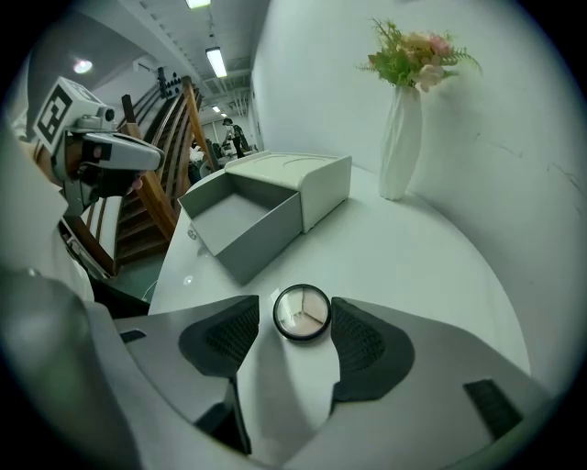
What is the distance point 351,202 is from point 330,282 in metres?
0.181

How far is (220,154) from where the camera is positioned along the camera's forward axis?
3139mm

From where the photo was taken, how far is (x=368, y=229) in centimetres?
19.9

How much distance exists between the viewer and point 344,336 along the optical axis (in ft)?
0.222

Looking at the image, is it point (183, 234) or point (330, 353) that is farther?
point (183, 234)

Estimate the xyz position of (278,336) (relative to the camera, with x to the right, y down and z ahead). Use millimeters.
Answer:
(-14, 92, 107)

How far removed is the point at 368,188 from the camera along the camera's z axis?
11.96 inches

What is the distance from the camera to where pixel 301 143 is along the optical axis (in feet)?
2.713

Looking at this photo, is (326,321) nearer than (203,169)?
Yes

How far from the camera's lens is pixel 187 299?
13.8cm

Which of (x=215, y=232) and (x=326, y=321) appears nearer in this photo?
(x=326, y=321)

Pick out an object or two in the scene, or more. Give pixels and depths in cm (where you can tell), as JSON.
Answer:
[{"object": "white table", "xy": [440, 266]}, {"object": "round powder compact", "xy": [303, 313], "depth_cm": 10.4}]

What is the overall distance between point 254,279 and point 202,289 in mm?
70

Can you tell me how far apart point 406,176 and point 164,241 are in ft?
5.964

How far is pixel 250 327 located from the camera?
0.083 m

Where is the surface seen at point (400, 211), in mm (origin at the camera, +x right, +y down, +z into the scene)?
(202, -39, 226)

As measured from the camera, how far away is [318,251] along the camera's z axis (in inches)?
7.01

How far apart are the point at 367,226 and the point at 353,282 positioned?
0.104 m
